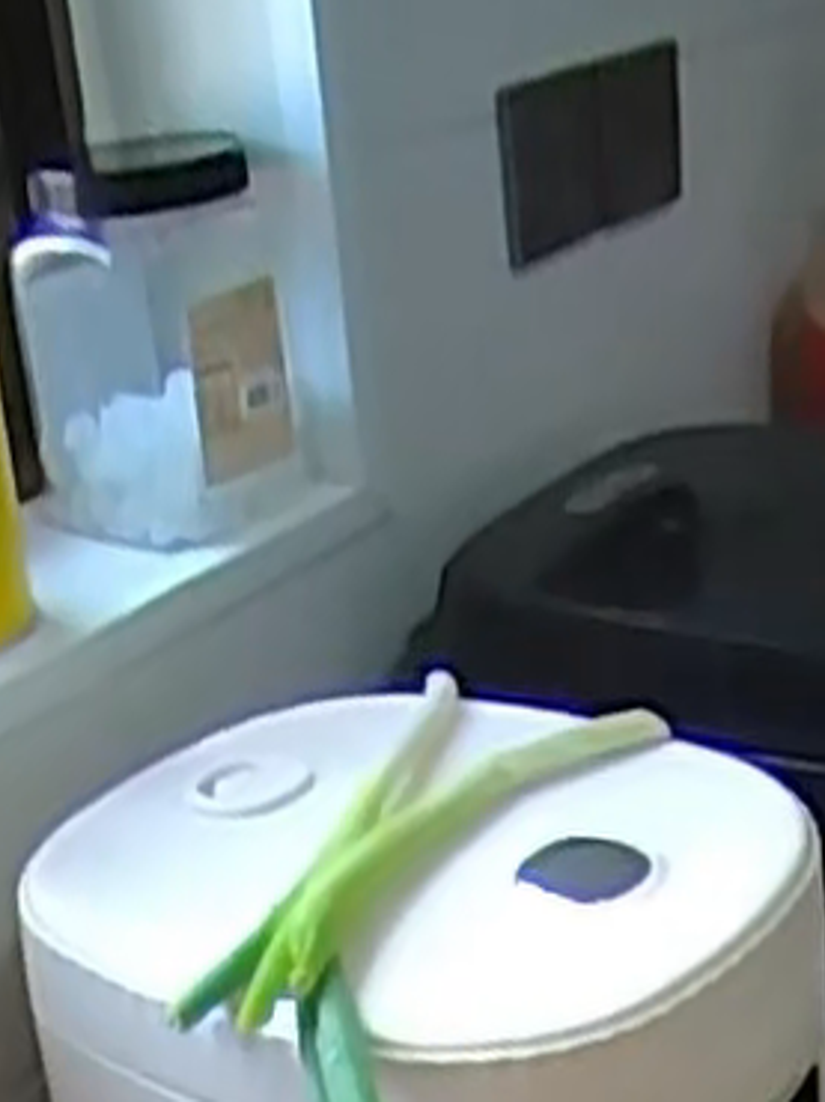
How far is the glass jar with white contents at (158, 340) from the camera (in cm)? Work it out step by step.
Edges: (126, 138), (181, 547)
True size ≈ 18.3 cm
Apparent size = √((181 − 126)² + (547 − 138)²) = 413 px
Focal length ≈ 2050 px
Distance from the camera = focal length × true size / apparent size = 2050 × 18.3 / 413 = 90.8 cm
